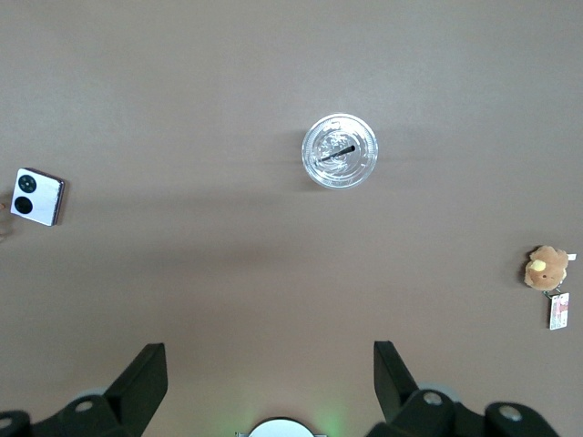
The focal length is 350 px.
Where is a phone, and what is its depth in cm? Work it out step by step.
Location: (38, 196)
Edges: (14, 191), (61, 202)
Size in pixels = √((61 - 14)² + (202 - 191)²) = 48 px
Actual size ≈ 8.0 cm
Depth = focal length × actual size / size in pixels = 350 × 8.0 / 48 = 58.3 cm
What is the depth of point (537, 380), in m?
0.67
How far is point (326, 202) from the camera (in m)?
0.61
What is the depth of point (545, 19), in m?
0.54
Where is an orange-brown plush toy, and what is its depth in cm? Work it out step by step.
Location: (547, 268)
Edges: (538, 290), (553, 248)
Size in pixels = √((553 - 538)² + (290 - 248)²) = 45 px
Actual size ≈ 7.6 cm
Depth = focal length × actual size / size in pixels = 350 × 7.6 / 45 = 59.1 cm
